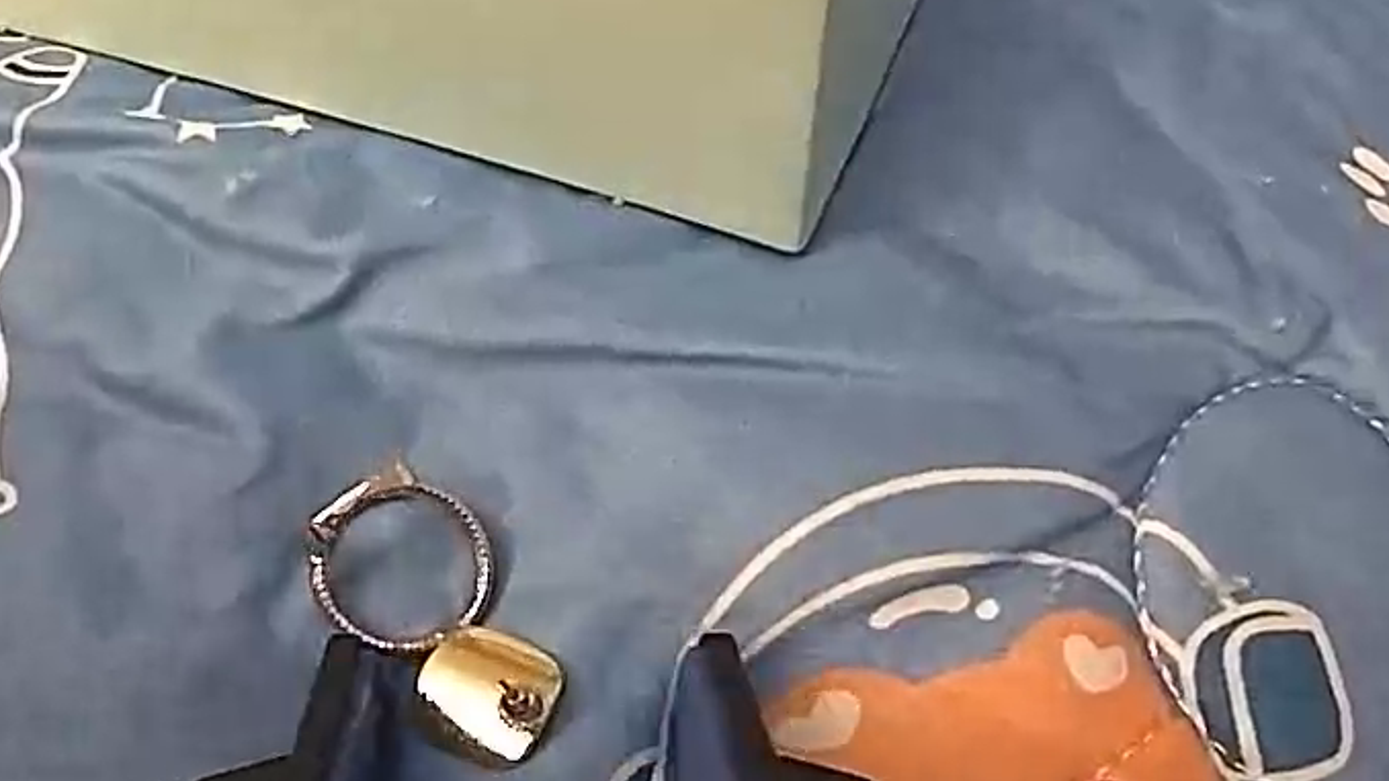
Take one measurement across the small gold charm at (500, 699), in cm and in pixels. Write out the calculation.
Physical span ≈ 1.4 cm
Edges: (423, 660), (547, 723)
Span in pixels = √((547 − 423)² + (723 − 660)²) = 139 px
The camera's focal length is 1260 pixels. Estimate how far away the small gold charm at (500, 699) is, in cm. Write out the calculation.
Distance = focal length × physical span ÷ span in pixels = 1260 × 1.4 ÷ 139 = 12.7 cm
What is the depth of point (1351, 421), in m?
0.135
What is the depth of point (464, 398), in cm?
14.1
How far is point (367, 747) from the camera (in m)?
0.105
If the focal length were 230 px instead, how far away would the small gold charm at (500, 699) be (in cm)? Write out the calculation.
Distance = focal length × physical span ÷ span in pixels = 230 × 1.4 ÷ 139 = 2.3 cm
